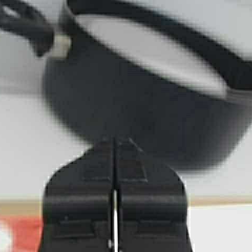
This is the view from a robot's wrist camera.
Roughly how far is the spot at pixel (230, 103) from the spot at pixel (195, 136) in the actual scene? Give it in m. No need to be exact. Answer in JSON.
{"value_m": 0.04}
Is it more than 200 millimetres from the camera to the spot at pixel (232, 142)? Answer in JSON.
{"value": true}
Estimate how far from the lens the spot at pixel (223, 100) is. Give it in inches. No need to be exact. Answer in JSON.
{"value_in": 13}
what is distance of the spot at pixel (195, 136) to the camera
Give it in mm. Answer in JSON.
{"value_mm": 343}
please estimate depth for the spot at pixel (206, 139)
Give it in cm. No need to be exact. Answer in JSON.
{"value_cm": 35}
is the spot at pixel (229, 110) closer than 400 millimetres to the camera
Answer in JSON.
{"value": true}
